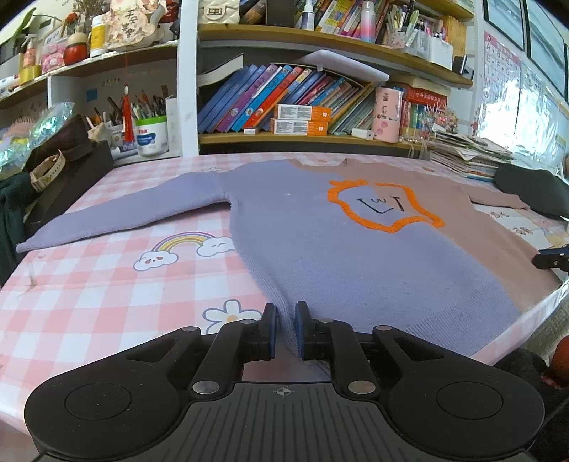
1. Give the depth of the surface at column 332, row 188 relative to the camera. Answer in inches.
14.3 inches
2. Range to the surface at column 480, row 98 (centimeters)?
67.0 centimeters
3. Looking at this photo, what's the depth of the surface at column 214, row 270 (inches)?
8.5 inches
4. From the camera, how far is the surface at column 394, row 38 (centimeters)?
56.8 centimeters
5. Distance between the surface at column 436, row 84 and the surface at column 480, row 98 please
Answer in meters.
0.186 meters
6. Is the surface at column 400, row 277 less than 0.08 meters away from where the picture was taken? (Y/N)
N
